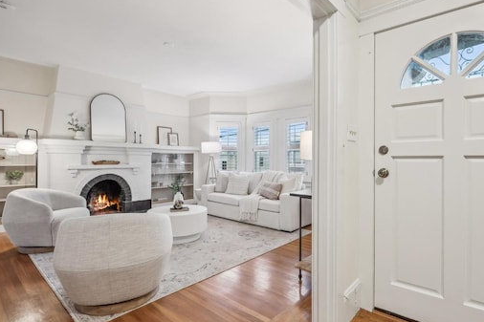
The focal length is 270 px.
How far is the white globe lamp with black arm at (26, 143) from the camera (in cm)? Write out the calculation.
Opposite edges: (28, 128), (28, 155)
Physical span ≈ 38.5 cm
Apparent span = 155 − 128 = 27 px
Depth = focal length × physical span / apparent span = 270 × 38.5 / 27 = 385.0 cm
